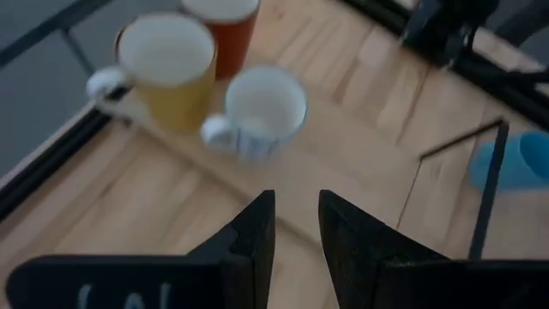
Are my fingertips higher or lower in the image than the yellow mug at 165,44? In the image, the fingertips appear lower than the yellow mug at 165,44.
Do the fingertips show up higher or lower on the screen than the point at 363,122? In the 2D image, the fingertips appear lower than the point at 363,122.
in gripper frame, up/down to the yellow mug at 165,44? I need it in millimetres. Approximately 67 millimeters up.
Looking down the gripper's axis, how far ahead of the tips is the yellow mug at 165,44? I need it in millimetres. 194 millimeters.
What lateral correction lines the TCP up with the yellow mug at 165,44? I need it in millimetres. Should be 119 millimeters left.
